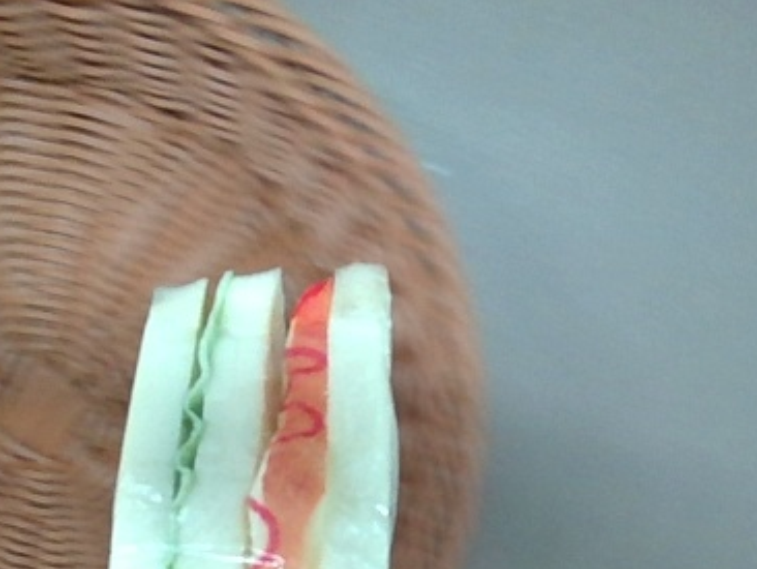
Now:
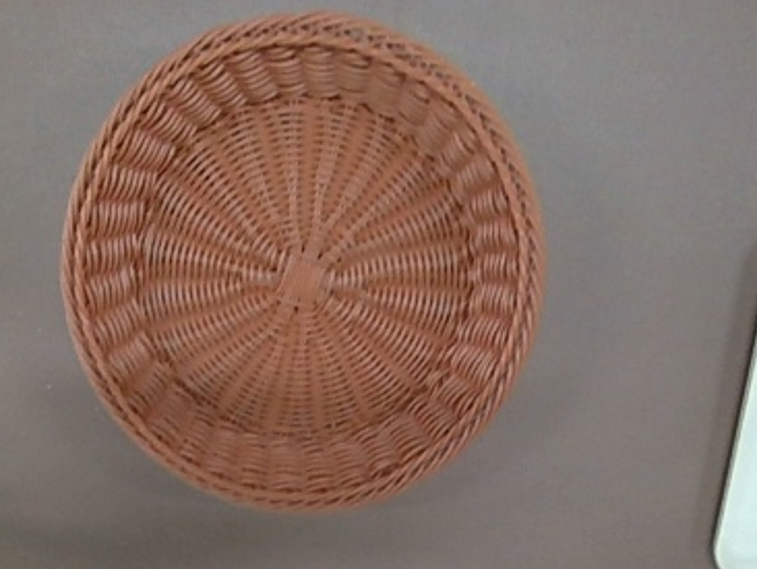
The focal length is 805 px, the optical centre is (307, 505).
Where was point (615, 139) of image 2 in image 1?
[653, 338]
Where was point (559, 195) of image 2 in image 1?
[535, 401]
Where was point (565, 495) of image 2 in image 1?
out of view
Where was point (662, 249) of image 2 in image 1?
[682, 539]
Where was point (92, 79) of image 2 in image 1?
out of view
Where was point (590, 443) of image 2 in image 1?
out of view
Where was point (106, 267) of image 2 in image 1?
out of view
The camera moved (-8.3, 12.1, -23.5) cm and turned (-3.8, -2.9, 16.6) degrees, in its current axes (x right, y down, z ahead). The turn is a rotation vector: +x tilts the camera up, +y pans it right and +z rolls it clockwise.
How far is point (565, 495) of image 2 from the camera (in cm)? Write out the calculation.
In image 1: out of view, so can't triangulate
Depth by eye ~ 59.6 cm
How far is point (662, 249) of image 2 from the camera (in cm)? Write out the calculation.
In image 1: (682, 539)
Lens distortion: small
With the camera's turn undone = (682, 539) rotated by (3.8, 2.9, -16.6) degrees = (720, 369)
Shift in y = 369 - 249 = 120 px
Pixels from centre = 369 - 505 = -136 px
Depth = (focal length * move down - pixels from centre * move ahead) / shift = (805 * 12.1 - (-136) * (-23.5)) / 120 = (9740.5 - 3196) / 120 = 6544.5 / 120 = 54.5 cm
